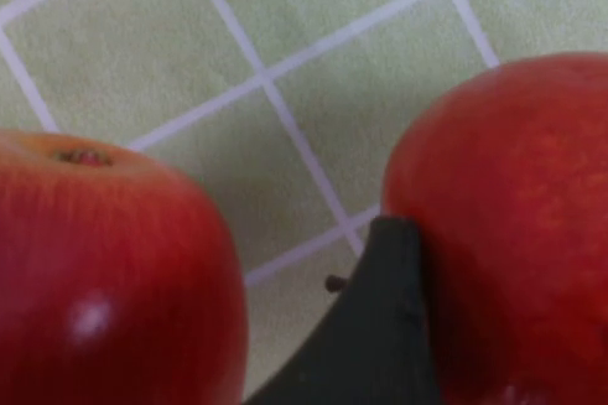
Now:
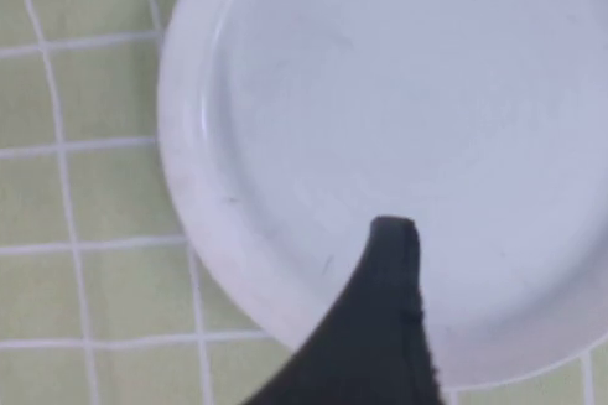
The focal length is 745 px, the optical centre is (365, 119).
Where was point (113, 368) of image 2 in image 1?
out of view
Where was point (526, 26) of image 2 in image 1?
out of view
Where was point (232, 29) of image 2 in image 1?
out of view
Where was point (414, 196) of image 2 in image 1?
out of view
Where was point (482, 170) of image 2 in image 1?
out of view
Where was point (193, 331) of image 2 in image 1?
out of view
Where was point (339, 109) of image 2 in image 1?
out of view
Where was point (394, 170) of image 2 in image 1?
out of view
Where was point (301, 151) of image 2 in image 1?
out of view
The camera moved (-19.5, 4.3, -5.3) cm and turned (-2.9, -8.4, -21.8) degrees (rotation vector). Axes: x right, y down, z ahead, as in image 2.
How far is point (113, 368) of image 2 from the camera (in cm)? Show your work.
In image 1: out of view, so can't triangulate
Depth by eye ≈ 30.9 cm
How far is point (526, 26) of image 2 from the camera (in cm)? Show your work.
In image 1: out of view, so can't triangulate
Depth by eye ≈ 25.9 cm
